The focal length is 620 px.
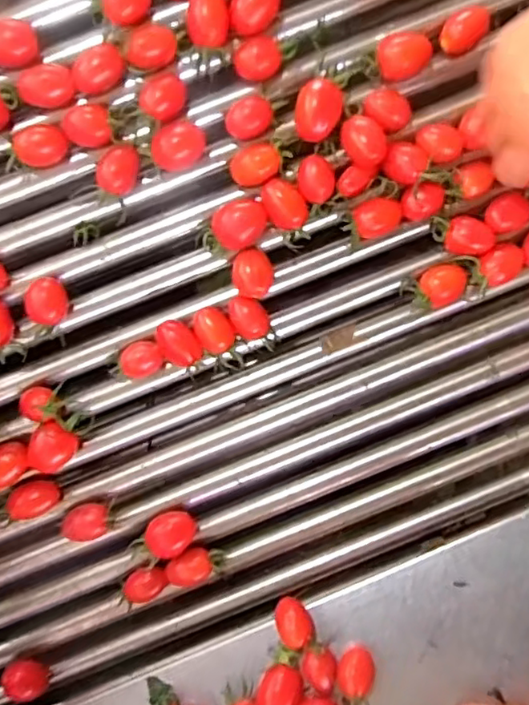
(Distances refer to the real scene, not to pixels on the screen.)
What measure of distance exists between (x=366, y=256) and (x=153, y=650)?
1.101ft

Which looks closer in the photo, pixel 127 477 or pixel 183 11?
pixel 183 11

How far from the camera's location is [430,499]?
0.492 m

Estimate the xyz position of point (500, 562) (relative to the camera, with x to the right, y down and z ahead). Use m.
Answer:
(0.172, 0.153, 0.455)

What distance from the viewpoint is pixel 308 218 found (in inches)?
17.03

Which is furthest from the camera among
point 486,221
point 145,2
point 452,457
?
point 452,457

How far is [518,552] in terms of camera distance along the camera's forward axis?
45.7cm

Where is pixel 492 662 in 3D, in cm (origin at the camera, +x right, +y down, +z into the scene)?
(15.9, 21.7, 43.7)

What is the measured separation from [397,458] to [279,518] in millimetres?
104

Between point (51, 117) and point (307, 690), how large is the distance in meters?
0.426

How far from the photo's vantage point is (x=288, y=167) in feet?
1.389

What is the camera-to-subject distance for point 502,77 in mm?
342

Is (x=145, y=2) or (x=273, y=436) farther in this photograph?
(x=273, y=436)

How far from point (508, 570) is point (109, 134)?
0.413 m

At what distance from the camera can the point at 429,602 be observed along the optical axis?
0.458 meters

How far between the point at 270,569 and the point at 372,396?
0.509ft

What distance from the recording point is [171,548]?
44.7cm

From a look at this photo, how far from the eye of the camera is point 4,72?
15.53 inches

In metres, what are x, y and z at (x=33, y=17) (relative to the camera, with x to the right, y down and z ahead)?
(-0.150, -0.218, 0.394)

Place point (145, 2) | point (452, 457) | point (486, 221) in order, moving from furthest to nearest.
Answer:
1. point (452, 457)
2. point (486, 221)
3. point (145, 2)

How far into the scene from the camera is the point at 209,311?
17.08 inches

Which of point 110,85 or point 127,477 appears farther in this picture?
point 127,477
